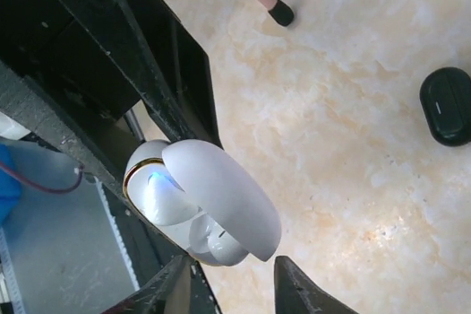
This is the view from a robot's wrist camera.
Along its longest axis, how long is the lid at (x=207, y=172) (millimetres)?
Around 48 millimetres long.
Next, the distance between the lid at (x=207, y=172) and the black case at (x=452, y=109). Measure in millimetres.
About 277 millimetres, straight-line.
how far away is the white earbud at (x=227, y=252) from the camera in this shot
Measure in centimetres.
Roughly 12.9 centimetres from the viewpoint.
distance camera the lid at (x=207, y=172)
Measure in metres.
0.114 metres or so.
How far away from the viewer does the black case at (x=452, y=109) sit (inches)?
The depth is 12.3 inches.
